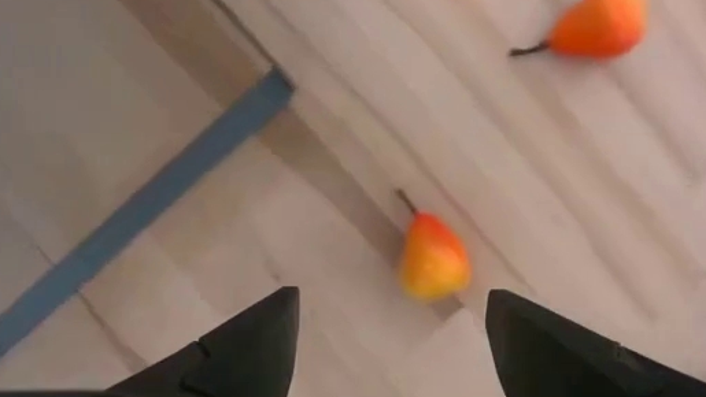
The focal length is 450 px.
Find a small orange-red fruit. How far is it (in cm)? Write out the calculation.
Pixel: (435, 255)
Endpoints: (402, 246), (464, 243)
Size in the image = sqrt((464 - 402)**2 + (246 - 243)**2) = 62 px
Real size ~ 2.7 cm
Distance = focal length * real size / size in the image = 450 * 2.7 / 62 = 19.6 cm
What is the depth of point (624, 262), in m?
0.200
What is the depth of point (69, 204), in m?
0.216
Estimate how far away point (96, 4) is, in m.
0.209
